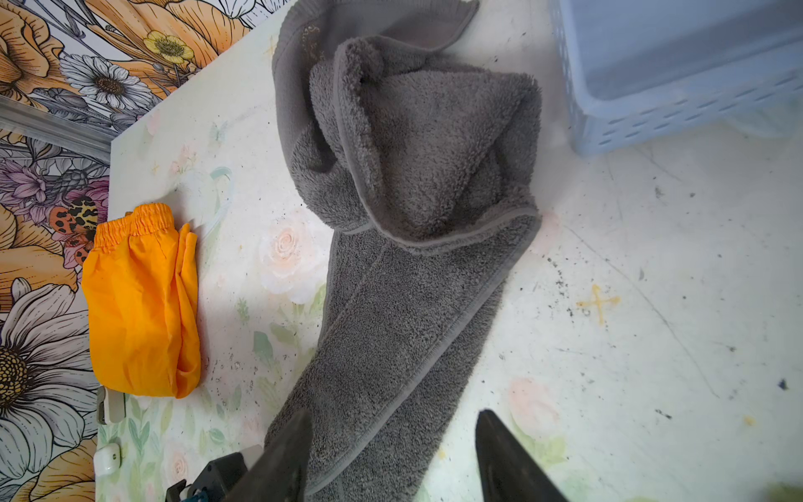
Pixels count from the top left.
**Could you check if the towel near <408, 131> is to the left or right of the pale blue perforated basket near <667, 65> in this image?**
left

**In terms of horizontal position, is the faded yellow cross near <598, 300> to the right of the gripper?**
yes

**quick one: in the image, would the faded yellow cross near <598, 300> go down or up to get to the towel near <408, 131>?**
up

